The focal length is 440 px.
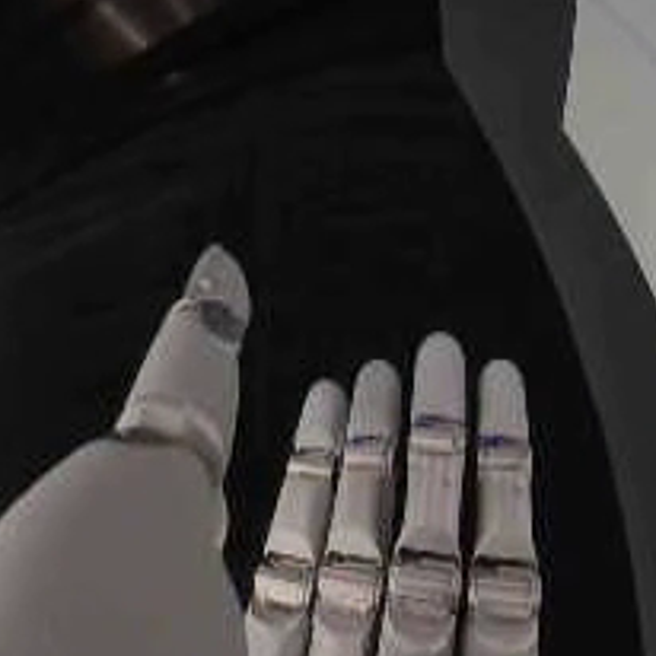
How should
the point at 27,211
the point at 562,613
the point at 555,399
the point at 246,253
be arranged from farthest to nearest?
1. the point at 27,211
2. the point at 246,253
3. the point at 555,399
4. the point at 562,613

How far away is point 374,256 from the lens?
826mm

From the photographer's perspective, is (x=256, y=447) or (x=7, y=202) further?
(x=7, y=202)

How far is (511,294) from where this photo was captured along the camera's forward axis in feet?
2.419

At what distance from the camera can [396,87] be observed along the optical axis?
106.7 cm

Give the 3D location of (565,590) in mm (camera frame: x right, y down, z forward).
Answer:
(307, 228, 463)

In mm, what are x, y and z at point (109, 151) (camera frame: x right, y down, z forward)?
(-655, -491, 1264)

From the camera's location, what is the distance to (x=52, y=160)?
126.3 centimetres

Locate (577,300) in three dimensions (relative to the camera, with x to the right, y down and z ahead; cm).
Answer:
(20.5, -2.8, 34.2)

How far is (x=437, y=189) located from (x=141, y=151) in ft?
2.733

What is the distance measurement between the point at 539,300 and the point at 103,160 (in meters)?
1.222

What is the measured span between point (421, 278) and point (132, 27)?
36.35 inches

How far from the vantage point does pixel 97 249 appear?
3.404 ft

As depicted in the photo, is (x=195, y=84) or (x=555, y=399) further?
(x=195, y=84)

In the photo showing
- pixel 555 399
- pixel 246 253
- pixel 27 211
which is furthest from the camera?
pixel 27 211

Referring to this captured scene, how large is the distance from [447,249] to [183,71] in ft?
2.716

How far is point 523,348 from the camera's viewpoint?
684 millimetres

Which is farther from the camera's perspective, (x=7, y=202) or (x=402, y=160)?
(x=7, y=202)

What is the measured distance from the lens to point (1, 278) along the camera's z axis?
1127 mm

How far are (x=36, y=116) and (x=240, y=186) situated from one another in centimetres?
77.2

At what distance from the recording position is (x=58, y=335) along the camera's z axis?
36.24 inches

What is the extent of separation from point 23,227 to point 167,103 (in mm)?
588

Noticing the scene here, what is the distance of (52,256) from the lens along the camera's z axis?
1.088m
